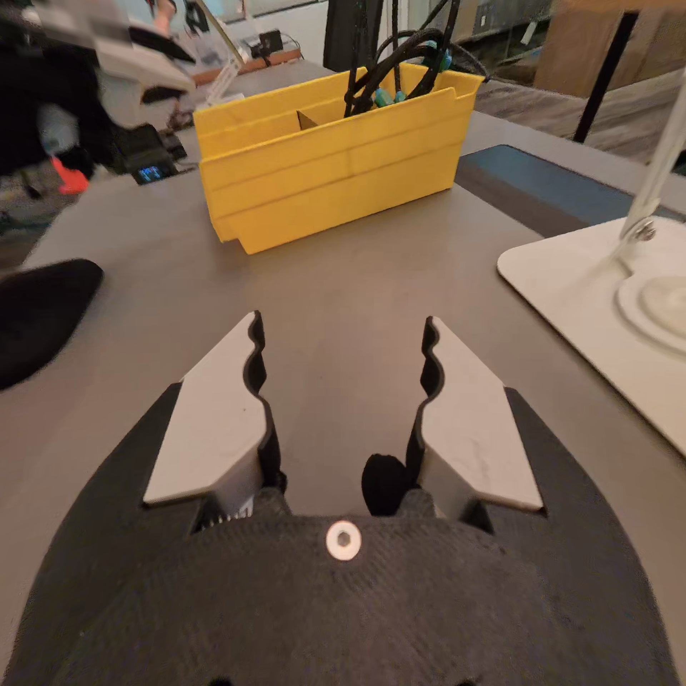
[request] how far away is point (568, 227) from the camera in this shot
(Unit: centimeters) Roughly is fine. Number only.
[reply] 28
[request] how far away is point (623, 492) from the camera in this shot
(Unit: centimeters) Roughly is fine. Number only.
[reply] 14
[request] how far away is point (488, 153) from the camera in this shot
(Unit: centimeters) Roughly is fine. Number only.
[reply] 41
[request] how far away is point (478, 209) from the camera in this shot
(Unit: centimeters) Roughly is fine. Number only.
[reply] 32
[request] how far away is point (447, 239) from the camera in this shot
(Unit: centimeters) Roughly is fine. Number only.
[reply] 30
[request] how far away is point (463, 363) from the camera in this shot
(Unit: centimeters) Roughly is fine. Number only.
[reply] 10
